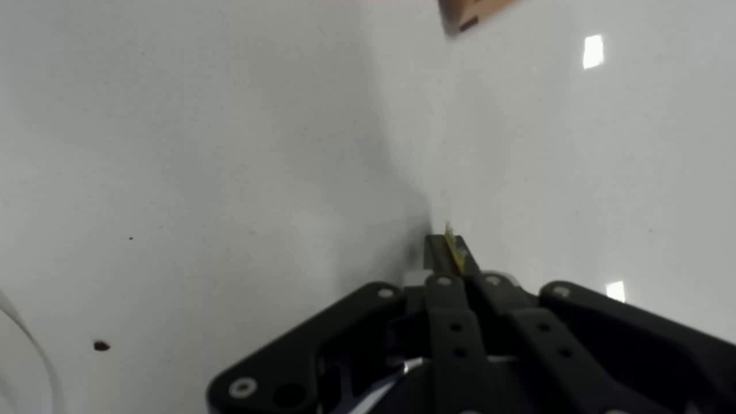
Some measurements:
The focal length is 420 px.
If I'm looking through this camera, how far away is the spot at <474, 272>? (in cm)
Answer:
approximately 13.4 cm
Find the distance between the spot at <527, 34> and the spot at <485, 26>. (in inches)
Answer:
approximately 0.7 in
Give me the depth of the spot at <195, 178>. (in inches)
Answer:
approximately 6.5 in
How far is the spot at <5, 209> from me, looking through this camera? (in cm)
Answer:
approximately 16.2 cm
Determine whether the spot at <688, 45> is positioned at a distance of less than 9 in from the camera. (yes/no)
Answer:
yes
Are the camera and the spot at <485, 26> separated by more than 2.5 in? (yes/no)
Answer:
yes
